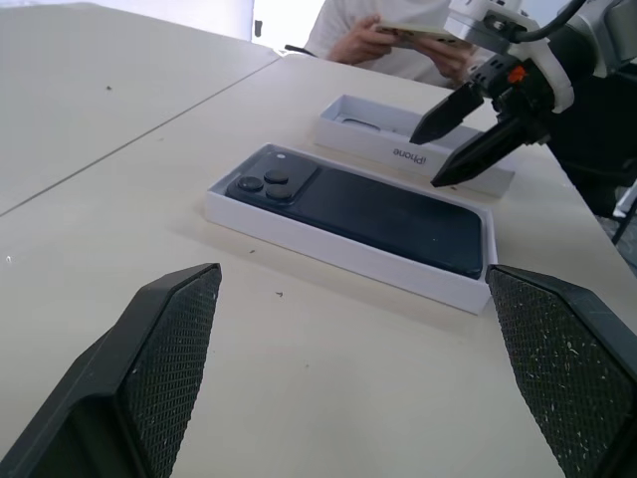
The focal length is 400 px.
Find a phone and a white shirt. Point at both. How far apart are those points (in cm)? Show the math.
Phone: at (419, 228), depth ≈ 24.3 cm
White shirt: at (339, 15), depth ≈ 89.2 cm
Difference across the image ≈ 50.8 cm
Depth difference = 89.2 − 24.3 = 64.9 cm
Straight-line distance = √(difference across the image² + depth difference²) = √(50.8² + 64.9²) = 82.4 cm
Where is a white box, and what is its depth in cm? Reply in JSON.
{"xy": [463, 293], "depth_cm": 21.4}
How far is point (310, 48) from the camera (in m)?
0.92
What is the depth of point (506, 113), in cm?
28.1
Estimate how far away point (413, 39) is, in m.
0.74
